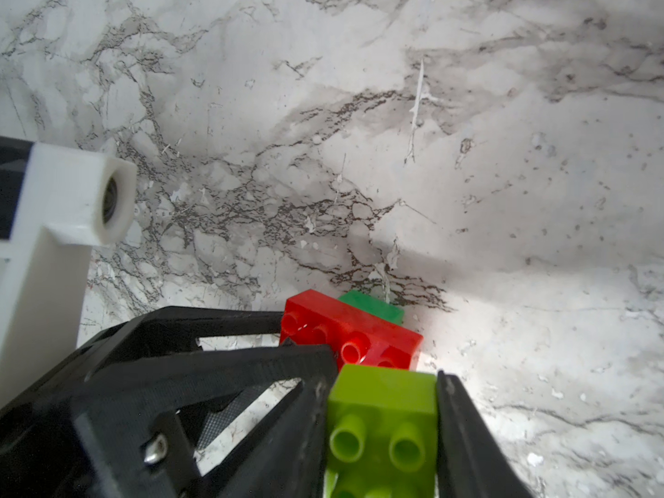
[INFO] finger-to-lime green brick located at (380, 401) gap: 0.7 in
